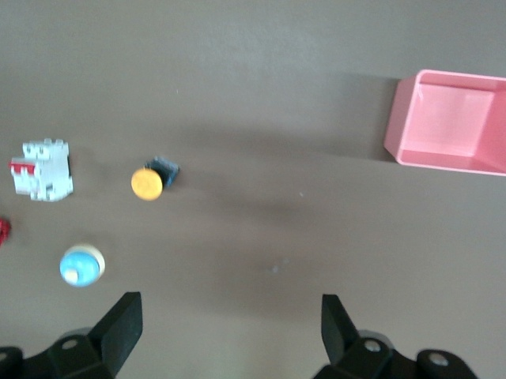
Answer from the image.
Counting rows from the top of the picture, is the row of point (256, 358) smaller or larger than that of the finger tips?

The row number is larger for point (256, 358).

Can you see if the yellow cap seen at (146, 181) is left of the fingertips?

yes

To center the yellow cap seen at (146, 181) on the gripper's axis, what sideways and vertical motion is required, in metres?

To line the gripper up with the yellow cap seen at (146, 181) in its own frame, it should move 0.122 metres to the left and 0.046 metres up.

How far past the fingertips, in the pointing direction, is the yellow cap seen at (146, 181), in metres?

The gripper's remaining advance to be level with the yellow cap seen at (146, 181) is 0.226 metres.

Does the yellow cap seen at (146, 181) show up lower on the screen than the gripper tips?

No.

